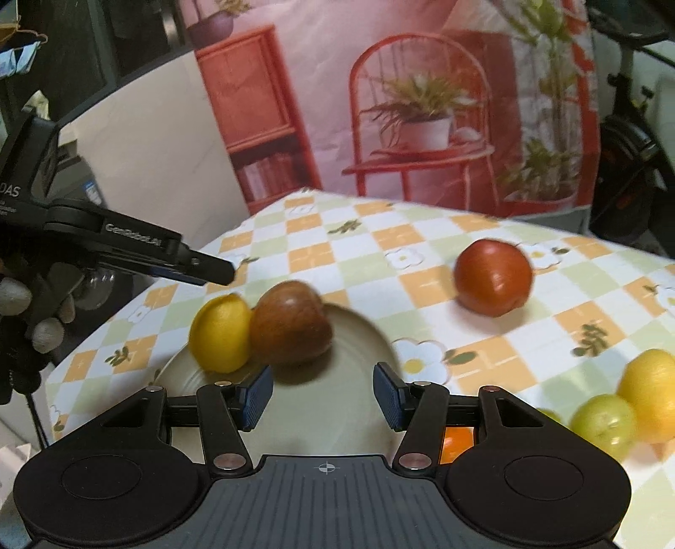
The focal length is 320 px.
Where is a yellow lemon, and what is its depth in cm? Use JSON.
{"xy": [220, 334], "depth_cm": 22.6}
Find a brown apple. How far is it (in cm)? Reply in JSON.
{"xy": [291, 323], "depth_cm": 21.2}
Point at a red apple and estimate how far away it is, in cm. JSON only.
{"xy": [494, 277], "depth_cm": 20.9}
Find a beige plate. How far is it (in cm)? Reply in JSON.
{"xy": [350, 401], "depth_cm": 20.5}
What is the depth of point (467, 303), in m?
0.238
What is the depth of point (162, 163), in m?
1.003
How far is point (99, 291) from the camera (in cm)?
96.8
